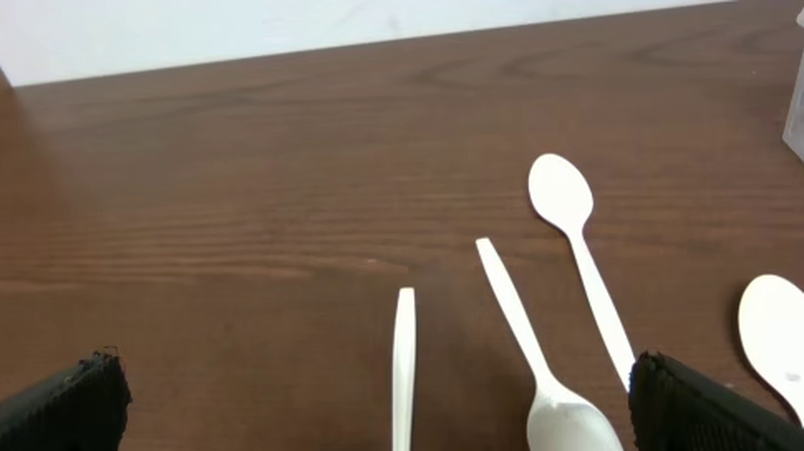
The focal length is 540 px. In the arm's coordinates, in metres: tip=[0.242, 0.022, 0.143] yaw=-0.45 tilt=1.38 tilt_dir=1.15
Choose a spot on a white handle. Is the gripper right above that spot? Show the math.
White handle: at (609, 324)
Going straight down, the gripper lands: below the image
Gap right in the image ≈ 0.102 m
Gap up in the image ≈ 0.122 m
Image right, in the arm's axes = (cos(yaw), sin(yaw)) = (cos(-0.45), sin(-0.45)) = (0.900, -0.435)
Image up, in the arm's axes = (-sin(yaw), cos(yaw)) = (0.435, 0.900)
Move = gap right × image right + gap up × image up = 0.102 × (0.900, -0.435) + 0.122 × (0.435, 0.900) = (0.145, 0.065) m
Goal = tip + move = (0.242, 0.022) + (0.145, 0.065) = (0.387, 0.087) m
Distance to move = √(0.145² + 0.065²) = 0.159 m
Lined up (within 0.02 m)? 0.159 ≥ 0.02, so no
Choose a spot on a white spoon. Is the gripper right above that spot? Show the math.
White spoon: at (561, 194)
Going straight down, the gripper lands: below the image
Gap right in the image ≈ 0.104 m
Gap up in the image ≈ 0.221 m
Image right, in the arm's axes = (cos(yaw), sin(yaw)) = (cos(-0.45), sin(-0.45)) = (0.900, -0.435)
Image up, in the arm's axes = (-sin(yaw), cos(yaw)) = (0.435, 0.900)
Move = gap right × image right + gap up × image up = 0.104 × (0.900, -0.435) + 0.221 × (0.435, 0.900) = (0.190, 0.154) m
Goal = tip + move = (0.242, 0.022) + (0.190, 0.154) = (0.432, 0.176) m
Distance to move = √(0.190² + 0.154²) = 0.245 m
Lined up (within 0.02 m)? 0.245 ≥ 0.02, so no
